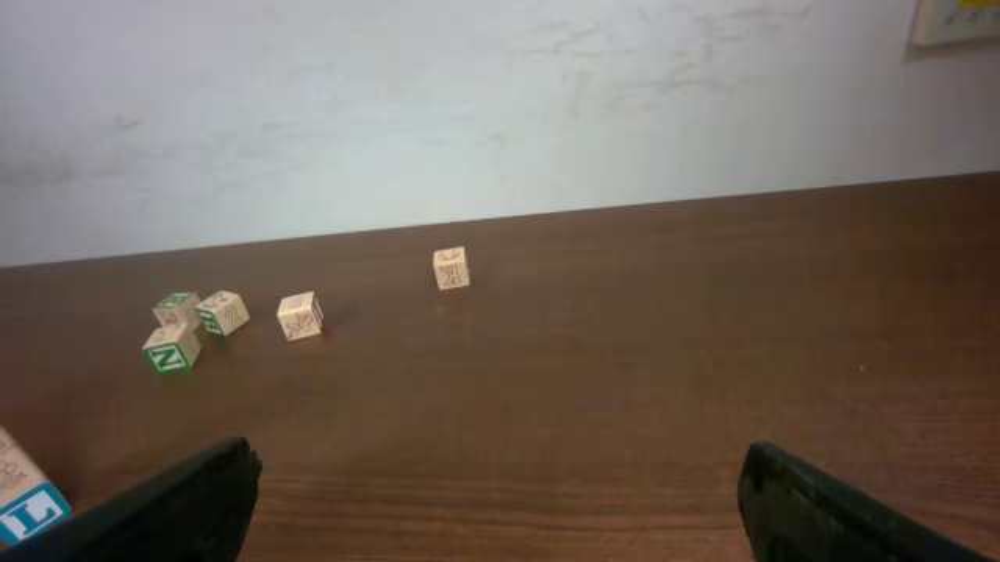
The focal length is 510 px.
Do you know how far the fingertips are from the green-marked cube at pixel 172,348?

43.9 centimetres

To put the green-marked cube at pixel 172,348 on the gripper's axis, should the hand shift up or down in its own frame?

down

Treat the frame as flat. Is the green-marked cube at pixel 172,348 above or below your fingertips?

above

